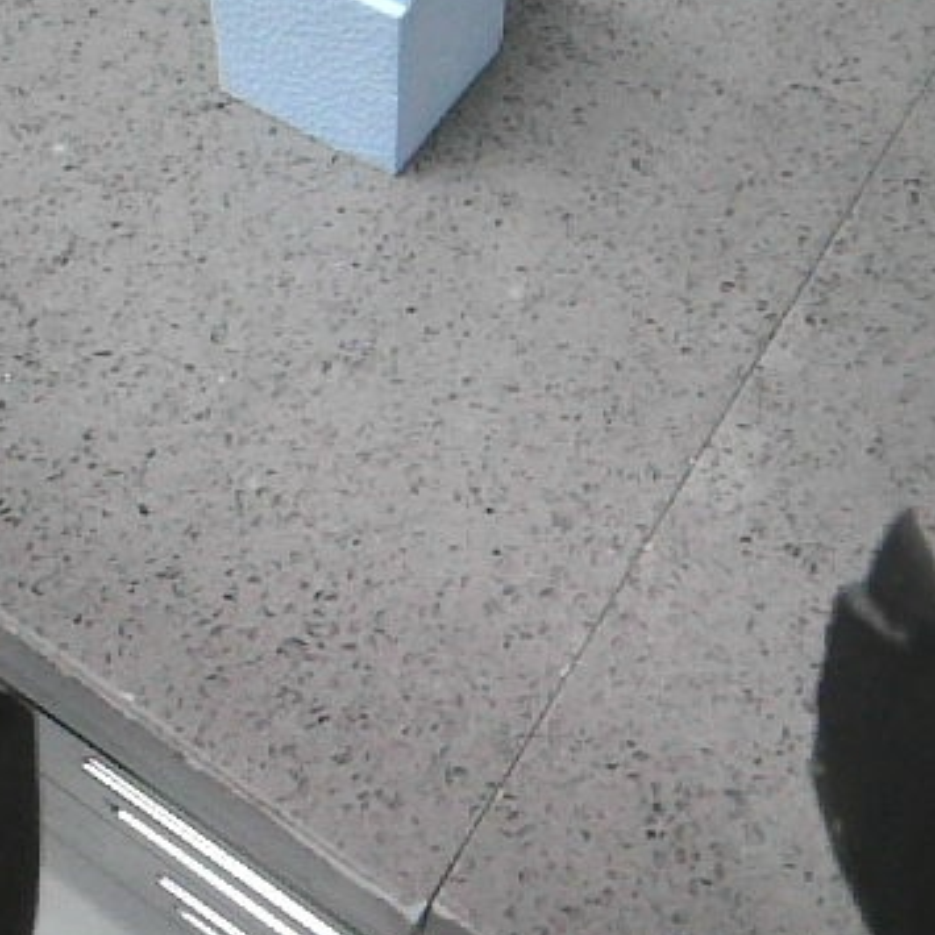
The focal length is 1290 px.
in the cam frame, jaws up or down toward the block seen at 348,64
up
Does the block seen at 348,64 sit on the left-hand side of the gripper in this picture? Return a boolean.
true
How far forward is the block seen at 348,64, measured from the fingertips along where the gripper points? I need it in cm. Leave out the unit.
24.1
